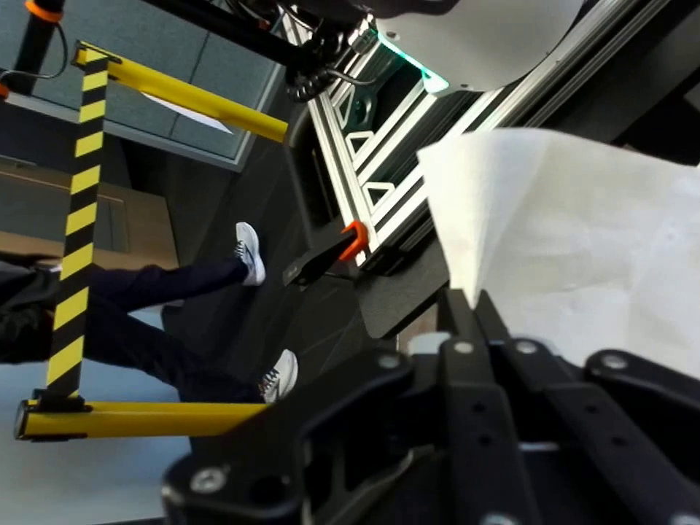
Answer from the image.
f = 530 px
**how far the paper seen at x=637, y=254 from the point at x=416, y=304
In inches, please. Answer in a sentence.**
The actual distance between the paper seen at x=637, y=254 and the point at x=416, y=304 is close to 12.9 in.

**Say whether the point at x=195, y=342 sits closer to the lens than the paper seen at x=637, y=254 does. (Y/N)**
N

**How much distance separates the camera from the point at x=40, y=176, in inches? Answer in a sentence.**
In this image, the depth of the point at x=40, y=176 is roughly 142.4 in.

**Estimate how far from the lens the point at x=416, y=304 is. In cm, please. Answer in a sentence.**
The depth of the point at x=416, y=304 is 50.3 cm.

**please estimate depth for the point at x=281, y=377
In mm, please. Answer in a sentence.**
From the viewpoint of this photo, the point at x=281, y=377 is 2268 mm away.

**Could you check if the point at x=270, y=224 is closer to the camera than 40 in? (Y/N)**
N

